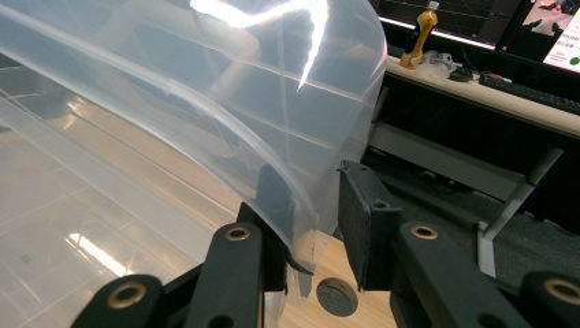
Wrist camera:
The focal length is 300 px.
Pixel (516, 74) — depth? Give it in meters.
1.230 m

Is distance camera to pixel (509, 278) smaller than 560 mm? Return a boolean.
False

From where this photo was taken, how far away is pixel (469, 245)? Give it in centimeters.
147.7 cm

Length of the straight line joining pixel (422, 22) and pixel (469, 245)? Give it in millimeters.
1101 mm

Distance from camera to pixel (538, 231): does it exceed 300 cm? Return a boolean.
False

